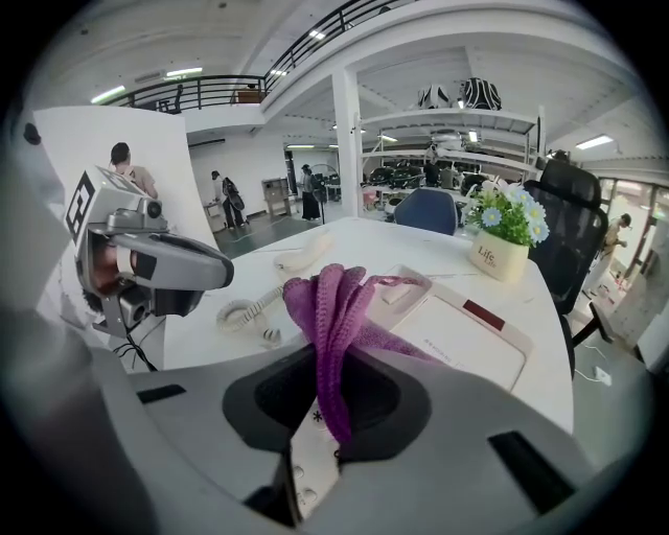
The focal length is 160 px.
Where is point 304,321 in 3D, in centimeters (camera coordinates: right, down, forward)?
(-1.9, 3.9, 10.5)

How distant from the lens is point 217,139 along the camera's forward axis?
2764mm

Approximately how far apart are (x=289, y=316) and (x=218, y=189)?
186.94 inches

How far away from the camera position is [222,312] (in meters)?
0.215

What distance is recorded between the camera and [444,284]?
0.790ft

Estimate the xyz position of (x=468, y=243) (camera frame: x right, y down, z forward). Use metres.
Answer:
(0.384, -0.060, 0.362)

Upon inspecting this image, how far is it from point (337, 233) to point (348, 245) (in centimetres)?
10.3

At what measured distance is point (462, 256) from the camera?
1.022 ft

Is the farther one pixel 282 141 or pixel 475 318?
pixel 282 141

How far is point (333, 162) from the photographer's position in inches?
199.06

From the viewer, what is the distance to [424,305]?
0.128 metres

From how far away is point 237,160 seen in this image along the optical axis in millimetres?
3487

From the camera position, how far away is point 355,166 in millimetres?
1883

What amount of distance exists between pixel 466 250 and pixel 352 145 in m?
2.028

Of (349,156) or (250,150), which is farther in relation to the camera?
(250,150)

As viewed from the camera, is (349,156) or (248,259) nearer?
(248,259)

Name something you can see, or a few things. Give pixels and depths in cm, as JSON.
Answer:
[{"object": "desk phone", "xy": [465, 336], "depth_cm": 9.4}]

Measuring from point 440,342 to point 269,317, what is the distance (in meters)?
0.207
